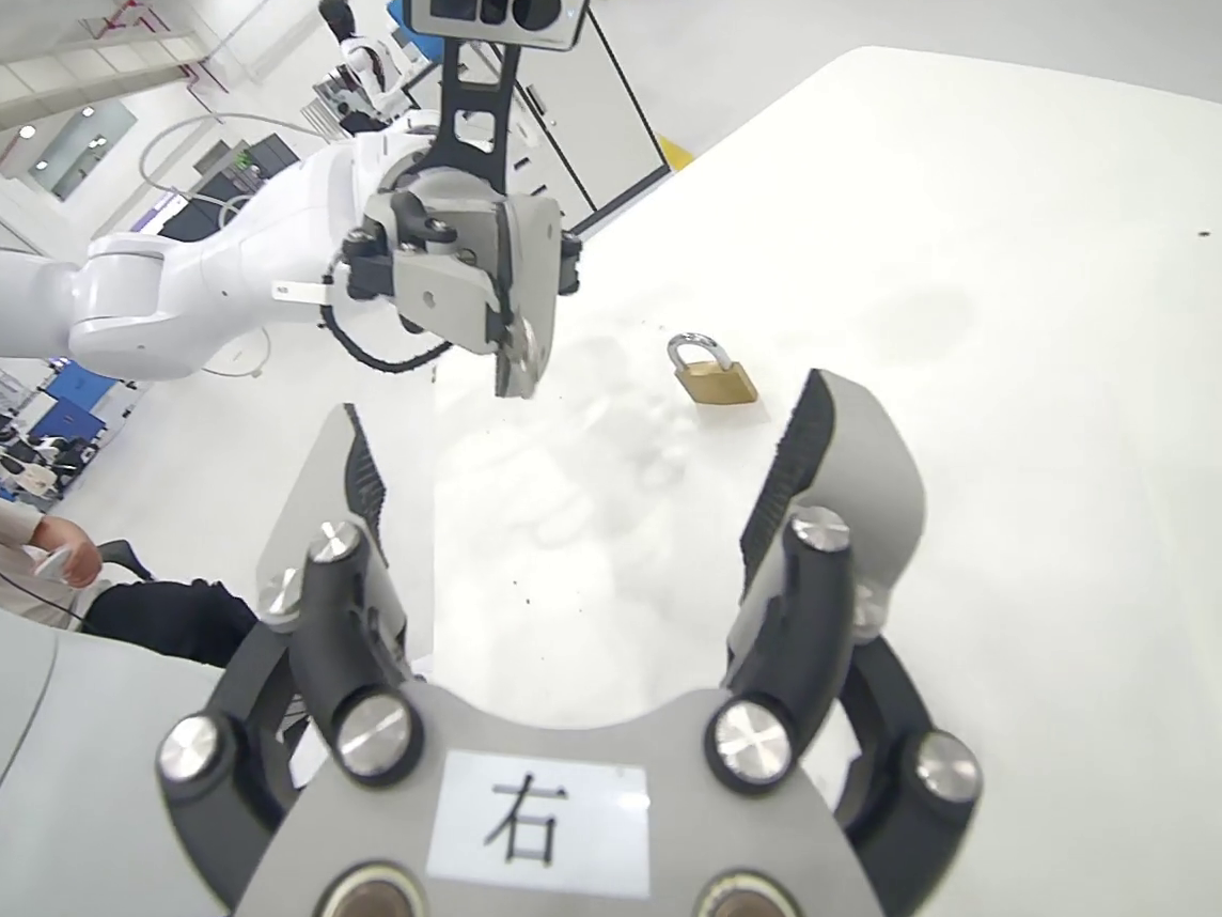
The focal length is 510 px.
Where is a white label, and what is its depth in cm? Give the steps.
Pixel: (512, 821)
Edges: (436, 813), (647, 834)
Span in the image = sqrt((647 - 436)^2 + (834 - 813)^2) = 212 px
True span: about 2.4 cm
Depth = focal length * true span / span in the image = 510 * 2.4 / 212 = 5.8 cm
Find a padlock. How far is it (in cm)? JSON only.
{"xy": [711, 382], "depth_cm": 32.2}
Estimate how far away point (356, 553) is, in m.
0.088
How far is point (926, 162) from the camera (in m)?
0.367
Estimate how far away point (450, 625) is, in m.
0.351
